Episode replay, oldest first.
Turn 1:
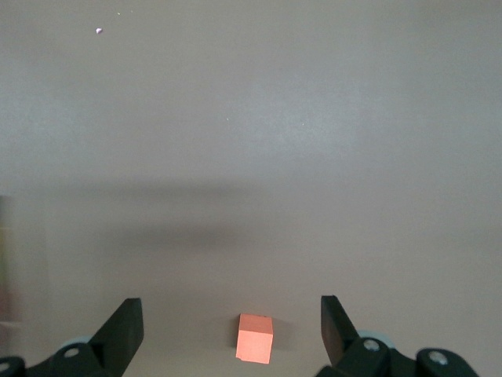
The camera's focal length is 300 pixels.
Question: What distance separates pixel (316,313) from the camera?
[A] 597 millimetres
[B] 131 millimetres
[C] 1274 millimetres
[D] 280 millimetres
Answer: [A]

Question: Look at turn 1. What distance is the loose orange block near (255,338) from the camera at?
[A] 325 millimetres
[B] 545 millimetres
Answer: [B]

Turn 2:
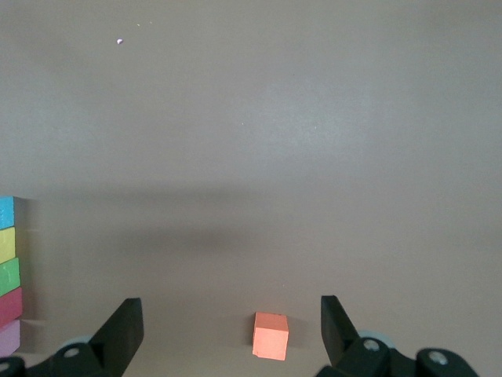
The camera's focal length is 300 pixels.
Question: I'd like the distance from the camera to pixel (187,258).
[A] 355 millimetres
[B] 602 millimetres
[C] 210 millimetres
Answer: [B]

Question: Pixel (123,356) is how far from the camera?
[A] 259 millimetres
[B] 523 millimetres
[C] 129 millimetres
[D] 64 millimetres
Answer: [C]

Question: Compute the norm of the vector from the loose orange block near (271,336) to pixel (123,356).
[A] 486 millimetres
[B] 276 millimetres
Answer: [A]

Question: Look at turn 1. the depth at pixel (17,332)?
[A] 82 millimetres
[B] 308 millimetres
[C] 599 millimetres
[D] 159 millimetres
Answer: [C]

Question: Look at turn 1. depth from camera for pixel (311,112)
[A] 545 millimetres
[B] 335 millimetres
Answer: [A]

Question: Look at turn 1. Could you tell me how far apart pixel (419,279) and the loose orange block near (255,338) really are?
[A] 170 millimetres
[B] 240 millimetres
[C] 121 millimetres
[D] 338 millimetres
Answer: [D]

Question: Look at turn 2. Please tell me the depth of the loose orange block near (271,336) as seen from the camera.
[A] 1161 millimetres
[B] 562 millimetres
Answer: [B]

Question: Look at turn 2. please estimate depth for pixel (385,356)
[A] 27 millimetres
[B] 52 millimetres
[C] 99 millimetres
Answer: [C]

